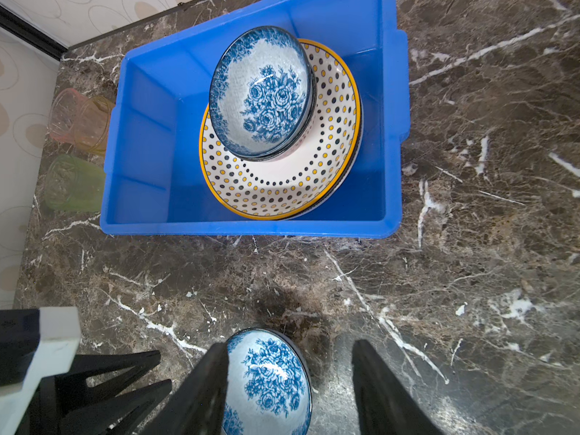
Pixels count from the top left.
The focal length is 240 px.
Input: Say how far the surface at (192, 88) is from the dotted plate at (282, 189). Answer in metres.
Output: Just about 0.247 m.
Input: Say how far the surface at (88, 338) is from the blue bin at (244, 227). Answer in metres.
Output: Just about 0.433 m.
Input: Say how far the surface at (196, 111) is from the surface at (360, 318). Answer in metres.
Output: Just about 0.385 m.
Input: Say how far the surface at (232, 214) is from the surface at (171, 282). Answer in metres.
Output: Just about 0.149 m.
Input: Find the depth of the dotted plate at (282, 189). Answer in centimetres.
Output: Its depth is about 29.5 cm.
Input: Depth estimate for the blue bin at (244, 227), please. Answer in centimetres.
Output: It's about 23.5 cm away.
